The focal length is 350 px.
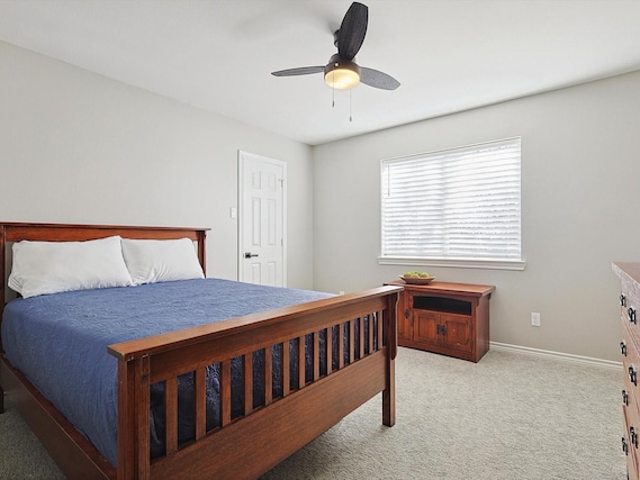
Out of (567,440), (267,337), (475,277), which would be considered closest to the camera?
(267,337)

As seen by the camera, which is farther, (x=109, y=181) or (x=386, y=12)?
(x=109, y=181)

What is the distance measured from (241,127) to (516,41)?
2.83 meters

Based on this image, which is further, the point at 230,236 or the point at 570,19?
the point at 230,236

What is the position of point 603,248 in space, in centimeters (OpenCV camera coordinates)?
(239, 8, 287)

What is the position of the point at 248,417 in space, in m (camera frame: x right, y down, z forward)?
(-0.25, 0.61, 1.21)

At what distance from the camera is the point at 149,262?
2.80 meters

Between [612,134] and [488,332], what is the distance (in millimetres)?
2040

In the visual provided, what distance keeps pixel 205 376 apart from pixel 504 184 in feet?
10.9

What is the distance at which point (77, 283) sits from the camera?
7.63ft

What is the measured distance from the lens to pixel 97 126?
9.63 feet

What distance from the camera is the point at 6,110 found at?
2.49 meters

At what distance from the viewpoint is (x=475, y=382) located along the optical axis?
8.63 feet

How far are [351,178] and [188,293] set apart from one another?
291 cm

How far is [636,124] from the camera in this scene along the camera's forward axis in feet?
8.98

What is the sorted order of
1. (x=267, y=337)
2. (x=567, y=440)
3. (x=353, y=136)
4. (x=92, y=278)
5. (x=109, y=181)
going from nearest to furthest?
1. (x=267, y=337)
2. (x=567, y=440)
3. (x=92, y=278)
4. (x=109, y=181)
5. (x=353, y=136)

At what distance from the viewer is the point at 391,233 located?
4.25m

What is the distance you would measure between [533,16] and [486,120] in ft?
4.77

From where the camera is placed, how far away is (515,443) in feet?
6.05

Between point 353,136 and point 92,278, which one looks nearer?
point 92,278

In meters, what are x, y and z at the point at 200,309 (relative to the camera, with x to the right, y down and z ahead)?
(-0.59, 0.35, 1.74)

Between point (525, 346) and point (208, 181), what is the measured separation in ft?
11.7

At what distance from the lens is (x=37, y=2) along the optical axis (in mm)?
2069
